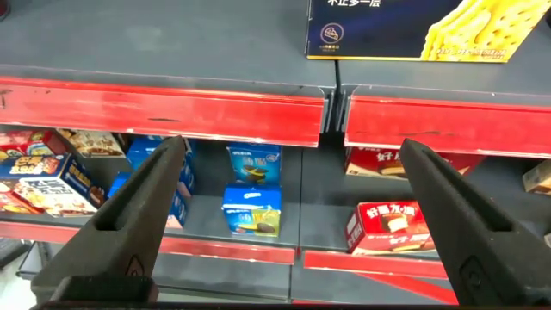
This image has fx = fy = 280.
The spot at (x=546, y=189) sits 21.9 inches from the camera.
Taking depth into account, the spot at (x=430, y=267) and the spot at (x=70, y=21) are 25.4 inches apart.
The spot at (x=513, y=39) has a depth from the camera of 7.7 inches.
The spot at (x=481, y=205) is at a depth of 3.4 inches.
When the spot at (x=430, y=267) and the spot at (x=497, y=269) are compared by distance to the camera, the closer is the spot at (x=497, y=269).
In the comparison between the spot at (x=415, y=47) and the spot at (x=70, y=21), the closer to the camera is the spot at (x=415, y=47).
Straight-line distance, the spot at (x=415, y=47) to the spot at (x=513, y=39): 2.6 inches.
